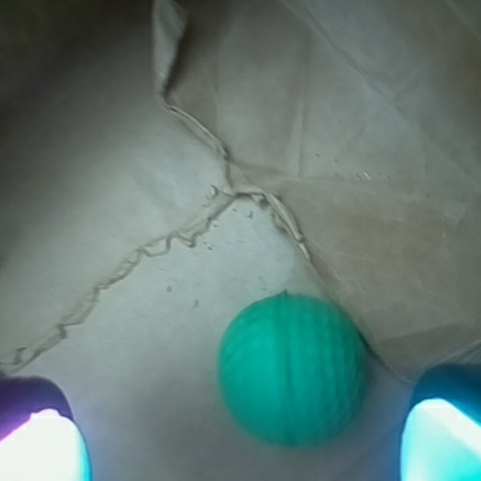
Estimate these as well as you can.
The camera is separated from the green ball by 12.4 cm.
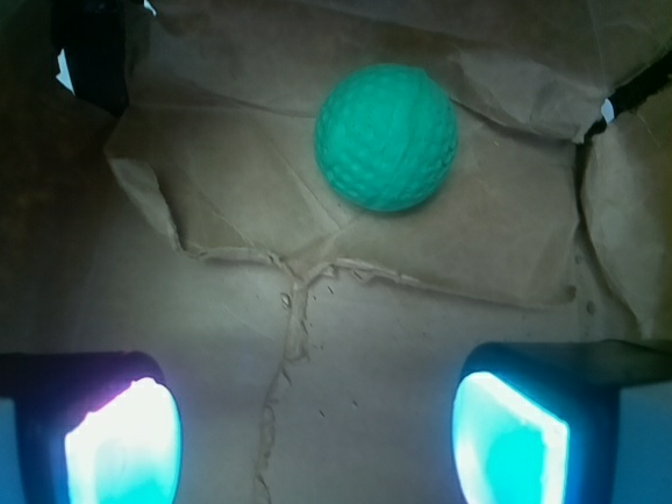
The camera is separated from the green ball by 9.5 cm.
